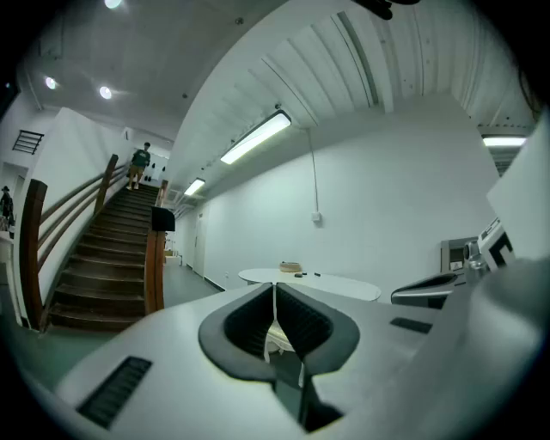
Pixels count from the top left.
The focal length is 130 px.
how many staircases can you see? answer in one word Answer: one
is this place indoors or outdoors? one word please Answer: indoors
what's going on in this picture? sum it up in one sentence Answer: a fisheye view past a gripper's dark jaws shows a white-walled room with a rounded white table, and a person on a dark staircase with wooden railings at the left.
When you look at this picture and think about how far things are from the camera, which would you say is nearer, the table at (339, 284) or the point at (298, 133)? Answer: The table at (339, 284) is nearer.
